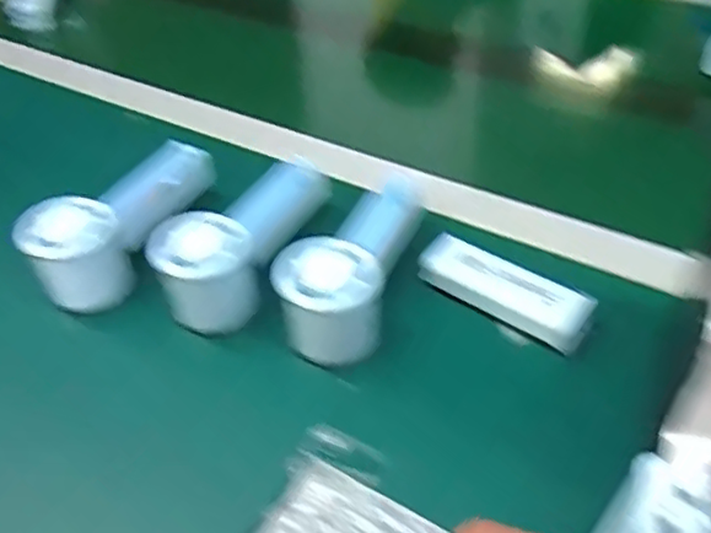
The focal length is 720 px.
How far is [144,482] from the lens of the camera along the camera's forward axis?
1.939ft

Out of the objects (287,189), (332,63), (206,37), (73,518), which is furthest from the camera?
(332,63)

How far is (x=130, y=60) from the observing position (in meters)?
1.633

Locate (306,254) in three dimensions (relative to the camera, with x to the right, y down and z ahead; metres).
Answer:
(-0.030, -0.007, 0.438)

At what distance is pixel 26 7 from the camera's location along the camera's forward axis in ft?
2.703

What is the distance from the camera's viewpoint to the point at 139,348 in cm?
53.9

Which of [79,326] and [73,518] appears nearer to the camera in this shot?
[79,326]

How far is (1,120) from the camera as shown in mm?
700

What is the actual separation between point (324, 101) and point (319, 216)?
5.520 ft

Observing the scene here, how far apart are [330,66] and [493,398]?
168.0cm

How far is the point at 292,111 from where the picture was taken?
84.24 inches

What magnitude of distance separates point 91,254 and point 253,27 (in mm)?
1465

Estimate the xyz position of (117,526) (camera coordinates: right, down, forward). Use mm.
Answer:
(-196, 214, 592)

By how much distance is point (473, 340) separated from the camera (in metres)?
0.584

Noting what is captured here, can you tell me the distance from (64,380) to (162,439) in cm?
9.9

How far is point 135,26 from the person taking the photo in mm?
1545

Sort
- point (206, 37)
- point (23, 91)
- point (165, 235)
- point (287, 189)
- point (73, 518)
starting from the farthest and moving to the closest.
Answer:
point (206, 37), point (23, 91), point (73, 518), point (287, 189), point (165, 235)

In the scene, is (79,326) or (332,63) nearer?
(79,326)

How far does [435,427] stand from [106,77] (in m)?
0.497

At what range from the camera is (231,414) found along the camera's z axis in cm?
60.1

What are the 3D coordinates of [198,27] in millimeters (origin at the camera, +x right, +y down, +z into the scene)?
(-363, -551, 1657)

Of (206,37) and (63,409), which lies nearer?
(63,409)

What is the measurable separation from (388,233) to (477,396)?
18.5 cm
